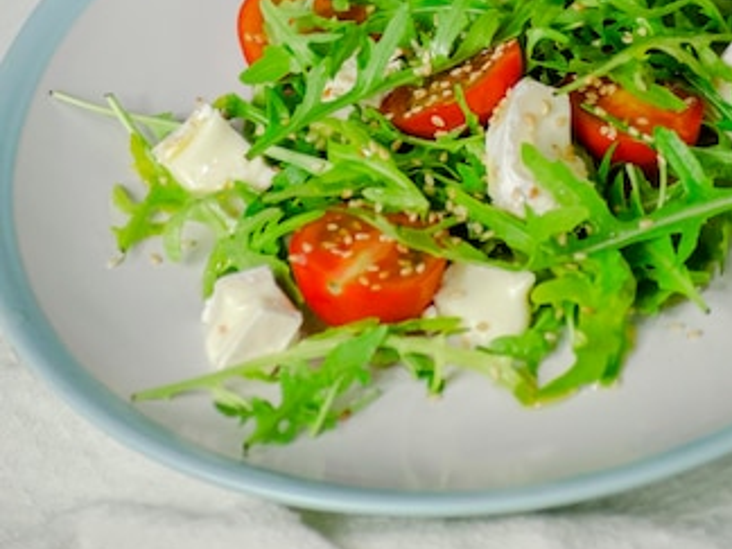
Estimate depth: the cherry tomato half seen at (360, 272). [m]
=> 0.598 meters
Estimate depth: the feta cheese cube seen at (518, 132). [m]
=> 0.610 meters
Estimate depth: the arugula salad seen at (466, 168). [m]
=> 0.622 meters
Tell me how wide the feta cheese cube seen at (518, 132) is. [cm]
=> 2.1 centimeters
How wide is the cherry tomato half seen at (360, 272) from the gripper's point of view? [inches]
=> 1.2 inches
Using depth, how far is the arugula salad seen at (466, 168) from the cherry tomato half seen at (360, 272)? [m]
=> 0.038 meters
